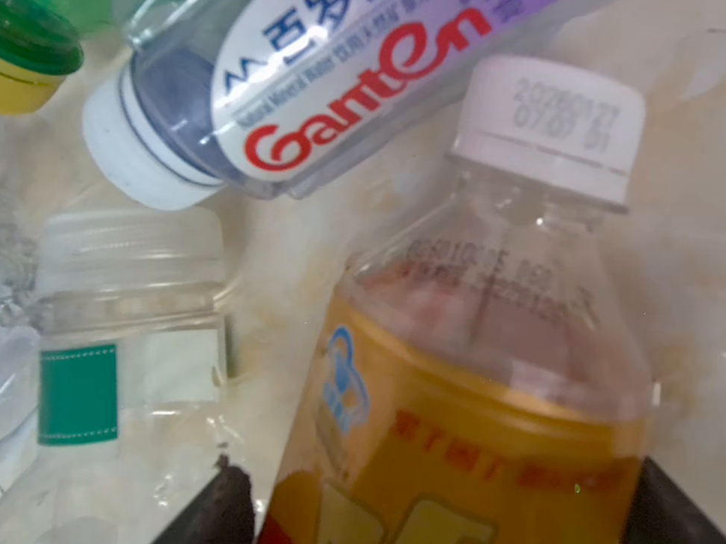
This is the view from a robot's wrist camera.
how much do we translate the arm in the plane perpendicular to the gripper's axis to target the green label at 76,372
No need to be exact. Translate 3 inches to the left and 0 inches up.
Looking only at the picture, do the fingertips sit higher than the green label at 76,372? No.
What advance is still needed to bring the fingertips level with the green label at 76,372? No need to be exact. Estimated 1 inch.
